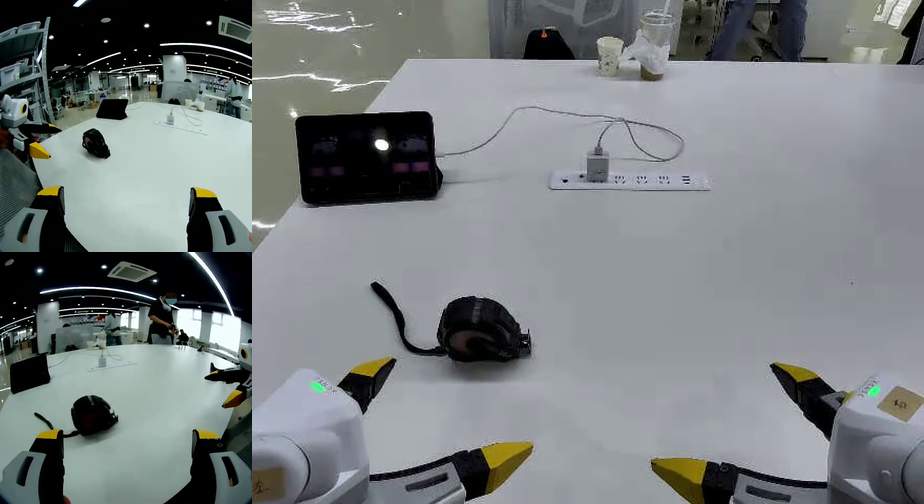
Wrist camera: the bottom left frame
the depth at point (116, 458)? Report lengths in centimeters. 18 centimeters
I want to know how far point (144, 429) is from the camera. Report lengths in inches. 10 inches
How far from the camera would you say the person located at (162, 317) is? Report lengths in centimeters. 145 centimeters
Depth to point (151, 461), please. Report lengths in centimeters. 17 centimeters
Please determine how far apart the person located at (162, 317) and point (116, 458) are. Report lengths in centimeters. 176 centimeters
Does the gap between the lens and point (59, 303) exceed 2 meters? Yes
